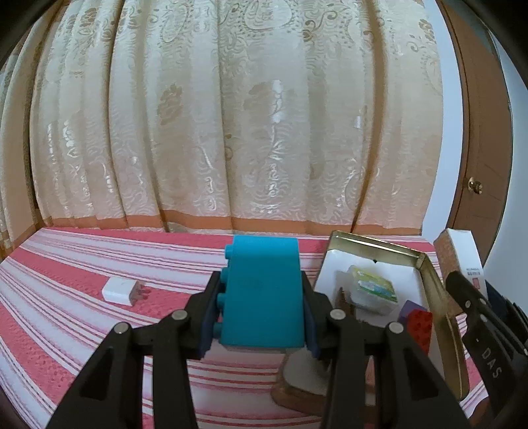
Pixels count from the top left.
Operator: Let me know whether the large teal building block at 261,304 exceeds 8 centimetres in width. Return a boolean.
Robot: false
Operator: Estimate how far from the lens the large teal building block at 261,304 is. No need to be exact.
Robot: ~9 centimetres
